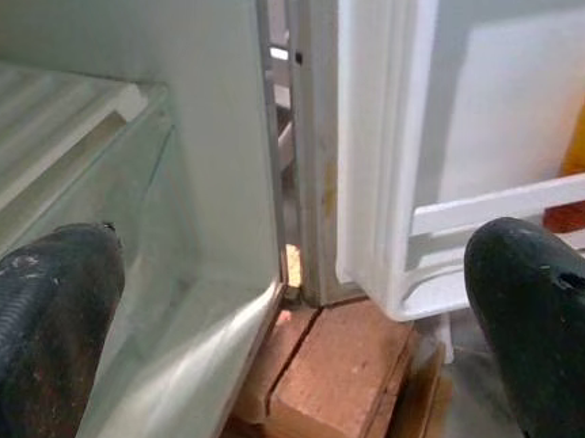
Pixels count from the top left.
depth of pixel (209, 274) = 60.5 centimeters
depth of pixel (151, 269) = 52.0 centimeters
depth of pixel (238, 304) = 58.6 centimeters
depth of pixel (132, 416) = 48.2 centimeters
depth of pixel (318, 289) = 60.3 centimeters
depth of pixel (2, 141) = 36.1 centimeters
